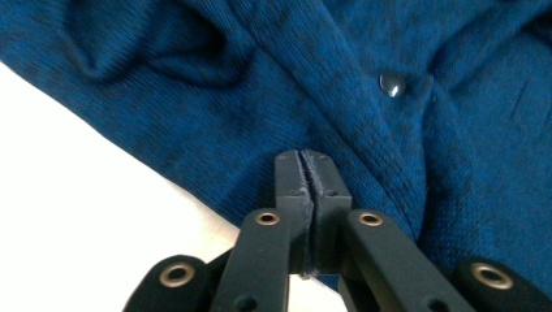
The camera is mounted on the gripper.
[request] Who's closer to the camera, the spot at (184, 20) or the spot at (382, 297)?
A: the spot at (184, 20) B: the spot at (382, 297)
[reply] B
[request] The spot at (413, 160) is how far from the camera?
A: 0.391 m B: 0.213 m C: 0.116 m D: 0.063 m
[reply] C
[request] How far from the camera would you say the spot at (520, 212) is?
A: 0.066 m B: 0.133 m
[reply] B
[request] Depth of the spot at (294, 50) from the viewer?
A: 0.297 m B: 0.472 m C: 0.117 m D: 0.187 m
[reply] C
